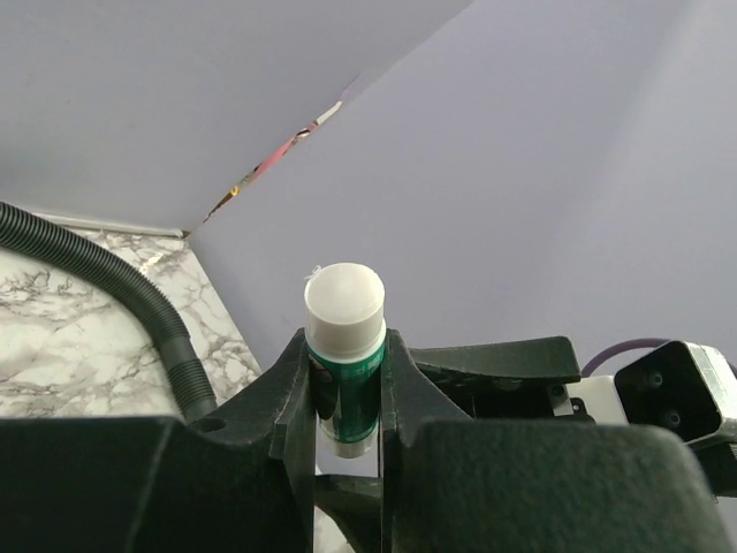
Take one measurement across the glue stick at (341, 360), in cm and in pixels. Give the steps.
Actual span ~ 1.8 cm
Edges: (309, 361), (381, 359)
Span in the image = sqrt((381 - 309)**2 + (361 - 359)**2) = 72 px
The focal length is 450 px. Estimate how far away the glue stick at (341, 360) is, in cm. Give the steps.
Depth = focal length * actual span / span in the image = 450 * 1.8 / 72 = 11.2 cm
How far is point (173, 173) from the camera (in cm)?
72.5
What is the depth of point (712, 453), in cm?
18.2
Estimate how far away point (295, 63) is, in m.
0.675
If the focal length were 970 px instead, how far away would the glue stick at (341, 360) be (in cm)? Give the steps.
Depth = focal length * actual span / span in the image = 970 * 1.8 / 72 = 24.2 cm
